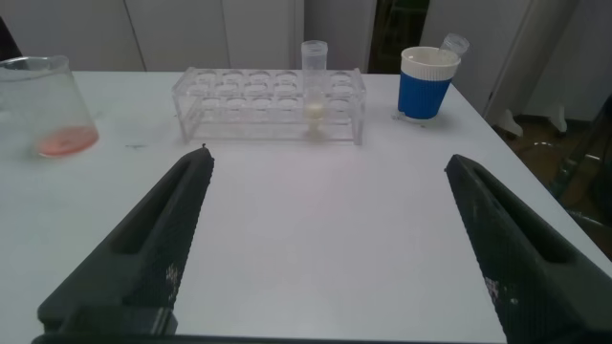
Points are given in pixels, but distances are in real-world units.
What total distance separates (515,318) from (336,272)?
0.19 m

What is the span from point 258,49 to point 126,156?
2.974 feet

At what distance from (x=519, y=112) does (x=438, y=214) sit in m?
1.92

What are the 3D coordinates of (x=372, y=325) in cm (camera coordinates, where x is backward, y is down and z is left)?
(-23.1, 11.3, -5.1)

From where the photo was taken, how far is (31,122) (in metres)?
0.36

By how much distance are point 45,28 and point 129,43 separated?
0.28 m

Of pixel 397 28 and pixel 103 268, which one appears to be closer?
pixel 103 268

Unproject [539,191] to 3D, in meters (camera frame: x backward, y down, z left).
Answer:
(-0.345, 0.019, -0.265)

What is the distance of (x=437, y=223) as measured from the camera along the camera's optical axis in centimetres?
30.8

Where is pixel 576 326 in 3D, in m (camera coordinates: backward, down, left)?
(-0.064, 0.032, -0.057)

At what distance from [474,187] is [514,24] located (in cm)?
161.7

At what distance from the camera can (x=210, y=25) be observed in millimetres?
1262

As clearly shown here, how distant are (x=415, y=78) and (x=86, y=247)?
422 millimetres

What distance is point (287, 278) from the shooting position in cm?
26.1

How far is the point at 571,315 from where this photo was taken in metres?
0.06

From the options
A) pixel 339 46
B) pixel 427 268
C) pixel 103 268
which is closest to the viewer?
pixel 103 268

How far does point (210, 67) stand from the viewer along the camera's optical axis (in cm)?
137.4

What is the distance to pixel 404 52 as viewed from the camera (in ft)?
1.44

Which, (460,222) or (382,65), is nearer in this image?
(460,222)

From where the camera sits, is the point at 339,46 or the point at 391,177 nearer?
the point at 391,177

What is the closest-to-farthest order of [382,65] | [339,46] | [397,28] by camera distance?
[339,46] < [382,65] < [397,28]

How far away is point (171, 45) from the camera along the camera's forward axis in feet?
4.36

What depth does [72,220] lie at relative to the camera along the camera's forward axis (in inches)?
12.18
